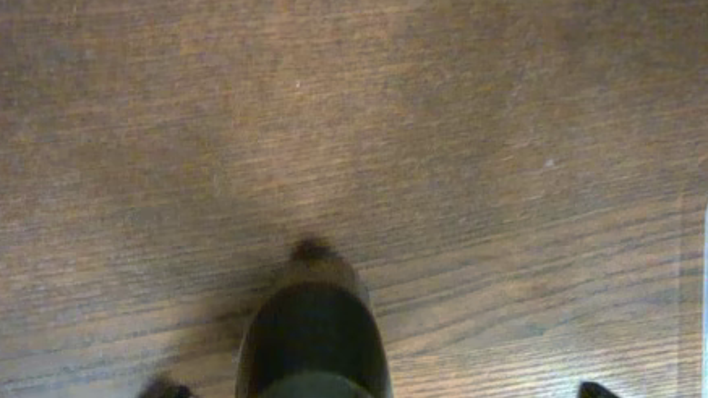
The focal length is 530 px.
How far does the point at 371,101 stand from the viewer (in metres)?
0.176

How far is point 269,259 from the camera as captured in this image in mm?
176

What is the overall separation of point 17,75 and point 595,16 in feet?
0.619

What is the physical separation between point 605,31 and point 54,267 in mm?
199

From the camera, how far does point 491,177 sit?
0.178 m

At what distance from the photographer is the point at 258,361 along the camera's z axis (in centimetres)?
10.5

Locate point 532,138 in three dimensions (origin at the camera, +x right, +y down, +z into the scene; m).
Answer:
(0.061, -0.021, 0.178)

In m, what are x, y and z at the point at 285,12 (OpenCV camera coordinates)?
(-0.021, -0.060, 0.174)

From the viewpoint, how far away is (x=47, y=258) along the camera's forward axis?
0.174 meters

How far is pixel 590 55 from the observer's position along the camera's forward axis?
0.583ft

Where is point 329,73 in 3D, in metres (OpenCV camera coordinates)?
(-0.008, -0.041, 0.175)

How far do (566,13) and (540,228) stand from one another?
2.90 inches

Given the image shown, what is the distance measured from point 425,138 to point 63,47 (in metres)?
0.117

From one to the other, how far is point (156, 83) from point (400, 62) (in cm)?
7.9

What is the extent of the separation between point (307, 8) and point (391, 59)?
1.23 inches

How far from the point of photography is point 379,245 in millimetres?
177

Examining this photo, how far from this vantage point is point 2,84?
0.172m

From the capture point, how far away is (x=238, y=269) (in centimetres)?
17.6
